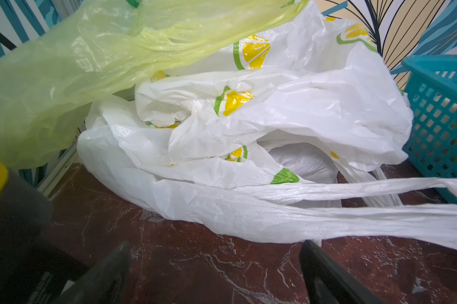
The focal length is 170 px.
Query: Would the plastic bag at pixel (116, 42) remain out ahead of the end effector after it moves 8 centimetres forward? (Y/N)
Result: Y
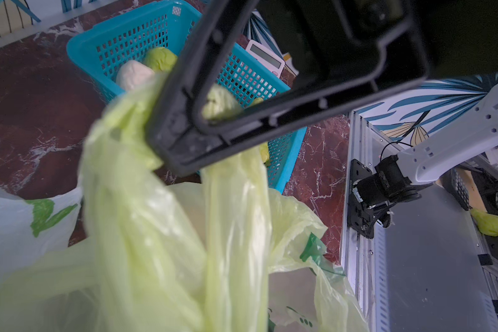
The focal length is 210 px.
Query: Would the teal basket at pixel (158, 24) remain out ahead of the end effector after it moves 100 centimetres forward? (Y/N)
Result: N
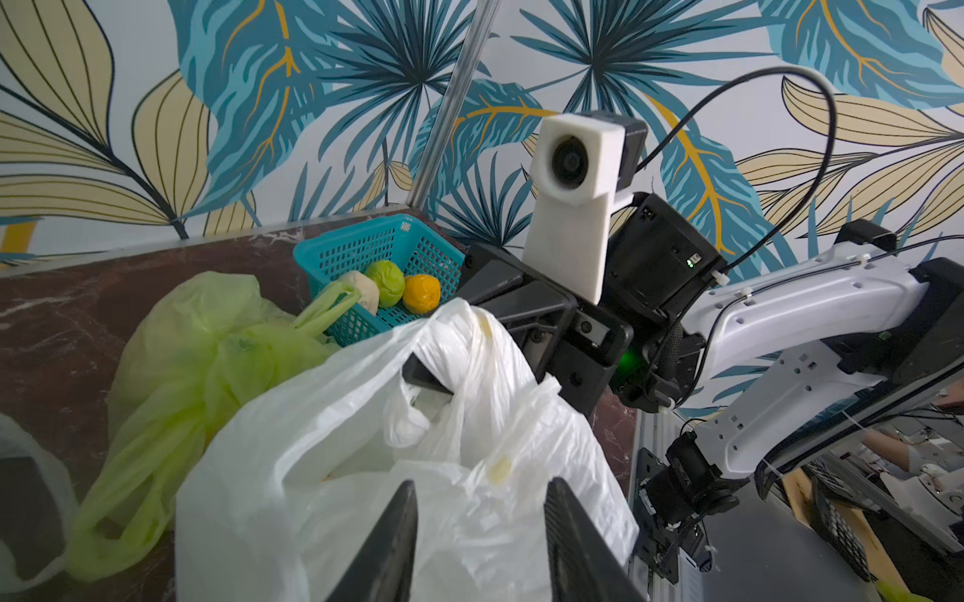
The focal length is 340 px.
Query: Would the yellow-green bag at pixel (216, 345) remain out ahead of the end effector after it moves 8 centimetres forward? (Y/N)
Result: Y
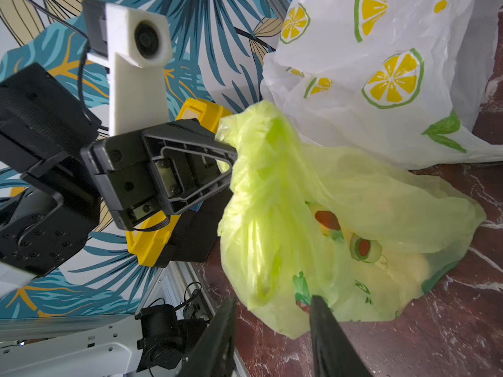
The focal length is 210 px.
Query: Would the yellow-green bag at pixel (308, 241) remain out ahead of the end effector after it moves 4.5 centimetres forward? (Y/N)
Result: N
